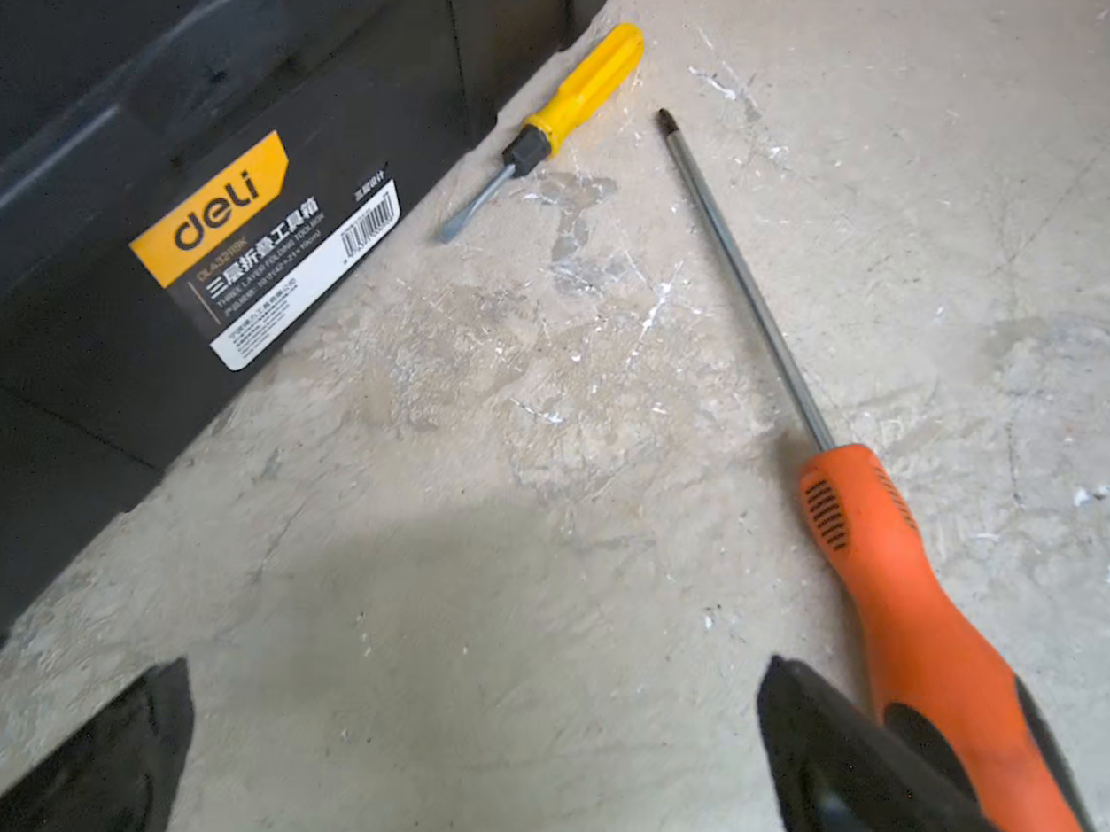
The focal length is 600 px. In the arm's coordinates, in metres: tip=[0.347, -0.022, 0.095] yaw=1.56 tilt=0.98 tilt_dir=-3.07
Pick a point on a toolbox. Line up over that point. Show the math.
Toolbox: pixel (54, 98)
Going straight down, the gripper lands at: (522, 704)
Error right in the image ≈ -0.082 m
Error up in the image ≈ 0.102 m
Image right, in the arm's axes = (cos(yaw), sin(yaw)) = (cos(1.56), sin(1.56)) = (0.011, 1.000)
Image up, in the arm's axes = (-sin(yaw), cos(yaw)) = (-1.000, 0.011)
Move = error right × image right + error up × image up = -0.082 × (0.011, 1.000) + 0.102 × (-1.000, 0.011) = (-0.103, -0.081) m
Target = tip + move = (0.347, -0.022) + (-0.103, -0.081) = (0.244, -0.103) m
Length of the move = √((-0.103)² + (-0.081)²) = 0.131 m
Already lined up (within 0.02 m)? 0.131 ≥ 0.02, so no
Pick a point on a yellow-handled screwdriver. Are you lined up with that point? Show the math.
Yellow-handled screwdriver: pixel (615, 58)
Going straight down, the gripper lands at: (522, 704)
Error right in the image ≈ 0.051 m
Error up in the image ≈ 0.227 m
Image right, in the arm's axes = (cos(yaw), sin(yaw)) = (cos(1.56), sin(1.56)) = (0.011, 1.000)
Image up, in the arm's axes = (-sin(yaw), cos(yaw)) = (-1.000, 0.011)
Move = error right × image right + error up × image up = 0.051 × (0.011, 1.000) + 0.227 × (-1.000, 0.011) = (-0.226, 0.053) m
Target = tip + move = (0.347, -0.022) + (-0.226, 0.053) = (0.121, 0.031) m
Length of the move = √((-0.226)² + 0.053²) = 0.232 m
Lined up (within 0.02 m)? 0.232 ≥ 0.02, so no
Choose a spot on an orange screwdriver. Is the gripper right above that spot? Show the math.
Orange screwdriver: pixel (951, 700)
Going straight down, the gripper lands at: (522, 704)
Error right in the image ≈ 0.099 m
Error up in the image ≈ 0.000 m
Image right, in the arm's axes = (cos(yaw), sin(yaw)) = (cos(1.56), sin(1.56)) = (0.011, 1.000)
Image up, in the arm's axes = (-sin(yaw), cos(yaw)) = (-1.000, 0.011)
Move = error right × image right + error up × image up = 0.099 × (0.011, 1.000) + 0.000 × (-1.000, 0.011) = (0.001, 0.099) m
Target = tip + move = (0.347, -0.022) + (0.001, 0.099) = (0.348, 0.077) m
Length of the move = √(0.001² + 0.099²) = 0.099 m
Lined up (within 0.02 m)? 0.099 ≥ 0.02, so no
